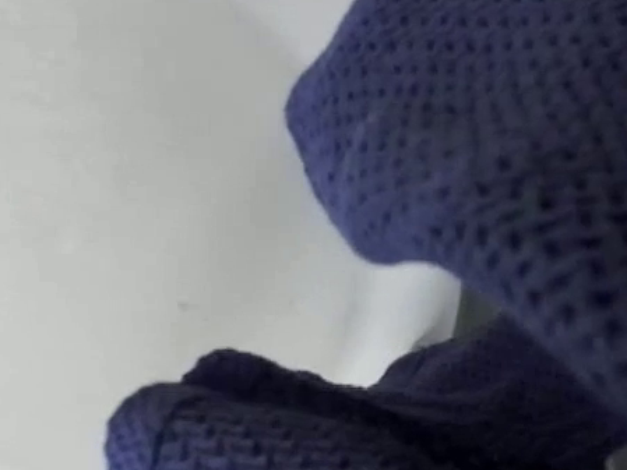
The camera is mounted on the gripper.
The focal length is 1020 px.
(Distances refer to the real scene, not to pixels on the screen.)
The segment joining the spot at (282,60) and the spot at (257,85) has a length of 1.2 cm.
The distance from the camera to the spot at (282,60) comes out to 32.2 cm.
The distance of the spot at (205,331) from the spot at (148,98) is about 8.1 cm.
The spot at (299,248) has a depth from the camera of 34.6 cm.
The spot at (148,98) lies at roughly 33.5 cm from the camera.
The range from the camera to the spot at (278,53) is 32.1 cm.
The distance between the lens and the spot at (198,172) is 34.2 cm.
